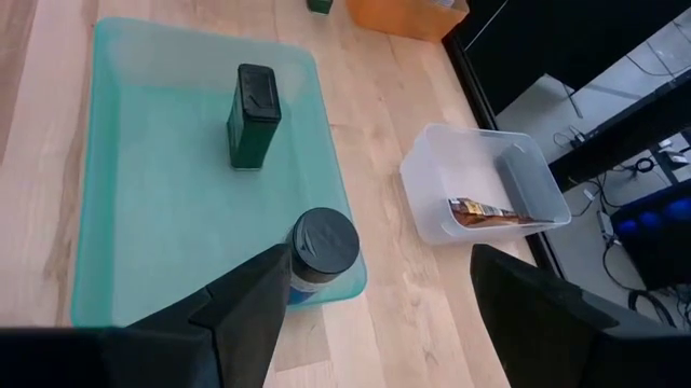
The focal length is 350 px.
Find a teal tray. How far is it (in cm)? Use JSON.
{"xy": [184, 216], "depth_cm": 29.9}
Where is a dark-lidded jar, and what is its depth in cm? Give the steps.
Pixel: (322, 238)
Opposite edges: (321, 208), (324, 285)
Apparent span = sqrt((324 - 321)^2 + (285 - 208)^2) = 77 px
True span: about 4.9 cm
Distance = focal length * true span / apparent span = 350 * 4.9 / 77 = 22.3 cm
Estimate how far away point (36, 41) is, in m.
0.316
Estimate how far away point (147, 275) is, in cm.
26.8
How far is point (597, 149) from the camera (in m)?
1.365
